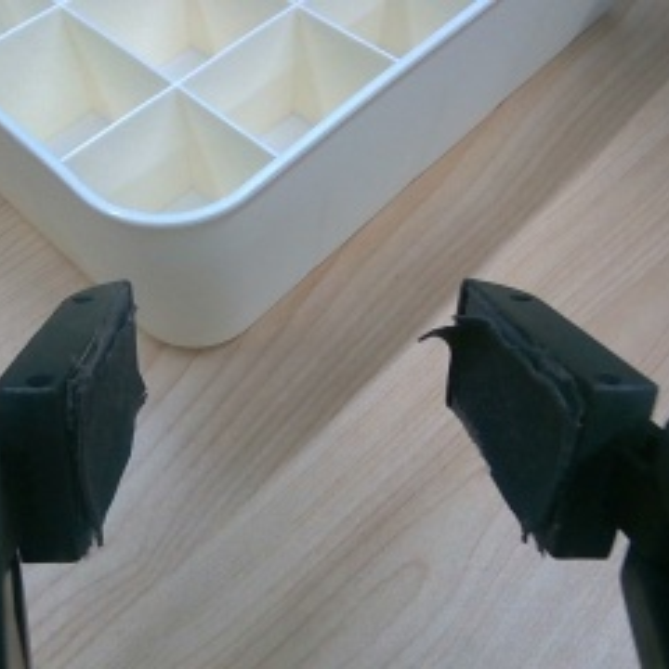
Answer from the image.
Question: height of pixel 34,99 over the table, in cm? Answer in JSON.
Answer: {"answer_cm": 2.5}

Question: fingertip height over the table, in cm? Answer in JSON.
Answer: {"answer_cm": 9.1}

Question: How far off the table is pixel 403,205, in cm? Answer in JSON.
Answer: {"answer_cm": 0.0}

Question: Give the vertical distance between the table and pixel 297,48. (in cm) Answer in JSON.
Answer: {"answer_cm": 3.8}

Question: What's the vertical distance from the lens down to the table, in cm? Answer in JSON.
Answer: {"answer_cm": 18.4}

